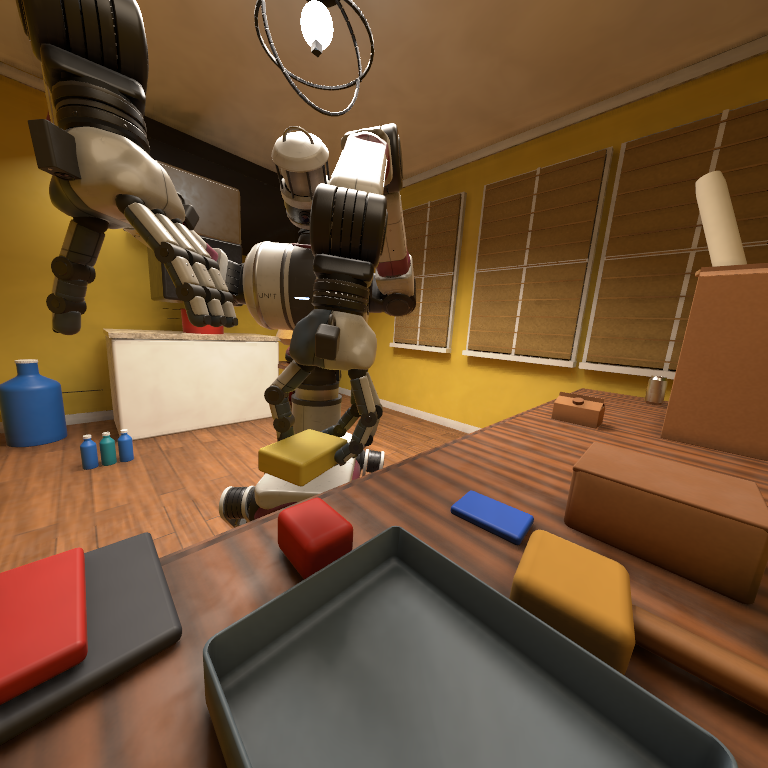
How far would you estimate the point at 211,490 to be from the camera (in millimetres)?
1775

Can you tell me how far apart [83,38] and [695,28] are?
287.3 centimetres

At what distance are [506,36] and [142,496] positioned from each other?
10.954 feet

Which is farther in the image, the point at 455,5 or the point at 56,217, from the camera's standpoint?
the point at 56,217

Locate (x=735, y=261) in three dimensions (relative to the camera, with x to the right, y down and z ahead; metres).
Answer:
(1.087, -0.379, 0.922)

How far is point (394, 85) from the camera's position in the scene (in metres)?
2.104

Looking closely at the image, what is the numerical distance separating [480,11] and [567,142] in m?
1.141

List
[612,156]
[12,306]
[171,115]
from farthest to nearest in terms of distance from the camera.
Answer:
[171,115], [12,306], [612,156]

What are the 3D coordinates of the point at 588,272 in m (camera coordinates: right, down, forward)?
(1.526, -0.832, 2.224)

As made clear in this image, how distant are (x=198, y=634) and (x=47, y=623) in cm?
10.4

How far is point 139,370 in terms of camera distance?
233.1 centimetres

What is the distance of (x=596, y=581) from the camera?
271mm

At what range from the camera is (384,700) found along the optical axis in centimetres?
21.4

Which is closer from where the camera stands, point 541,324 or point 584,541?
point 584,541

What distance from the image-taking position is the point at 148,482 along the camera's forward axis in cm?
181.7

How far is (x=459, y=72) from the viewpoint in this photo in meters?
1.967

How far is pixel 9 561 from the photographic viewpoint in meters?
1.193

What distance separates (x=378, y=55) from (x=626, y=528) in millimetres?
2733

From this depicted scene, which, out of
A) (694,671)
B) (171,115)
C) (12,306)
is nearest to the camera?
(694,671)

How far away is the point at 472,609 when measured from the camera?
27.8 centimetres

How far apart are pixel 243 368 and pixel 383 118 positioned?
247.7 centimetres

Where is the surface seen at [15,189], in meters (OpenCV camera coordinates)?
(-2.773, -1.464, 2.244)

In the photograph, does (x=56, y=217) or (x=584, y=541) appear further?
(x=56, y=217)
